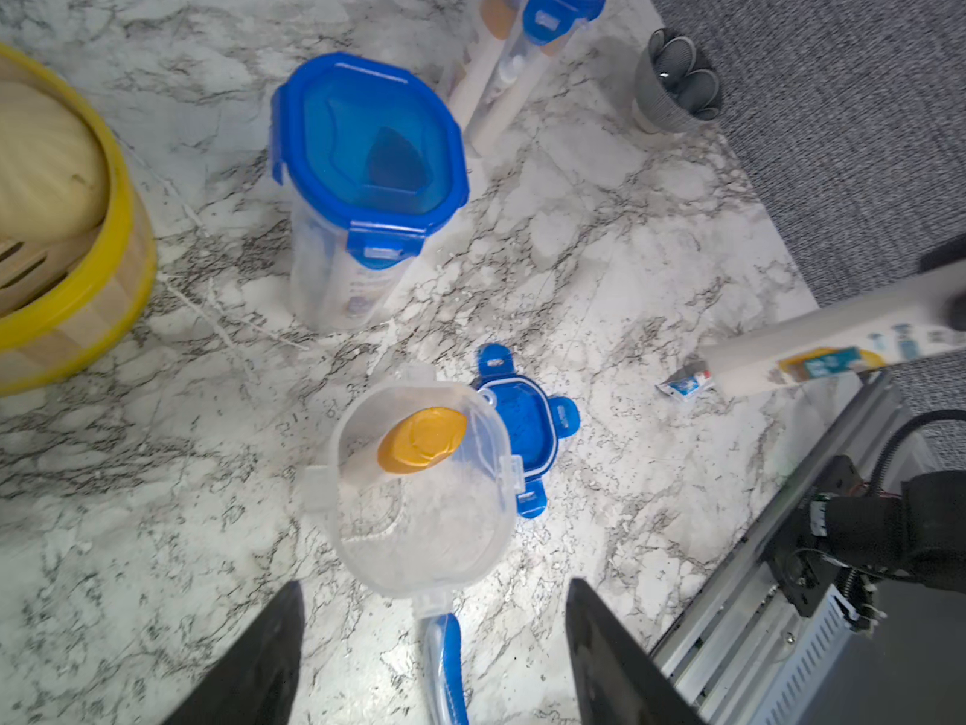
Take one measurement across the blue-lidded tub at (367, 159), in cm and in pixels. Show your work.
Real size ≈ 7.9 cm
Opposite edges: (292, 199), (465, 173)
Size in the image = √((465 − 292)² + (199 − 173)²) = 175 px
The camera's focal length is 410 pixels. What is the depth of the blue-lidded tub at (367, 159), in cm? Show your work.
Distance = focal length × real size / size in the image = 410 × 7.9 / 175 = 18.5 cm
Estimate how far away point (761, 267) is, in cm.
52.2
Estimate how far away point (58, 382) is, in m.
0.23
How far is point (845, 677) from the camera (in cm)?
40.0
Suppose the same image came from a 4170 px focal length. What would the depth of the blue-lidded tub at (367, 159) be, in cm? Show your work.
Distance = focal length × real size / size in the image = 4170 × 7.9 / 175 = 188.2 cm
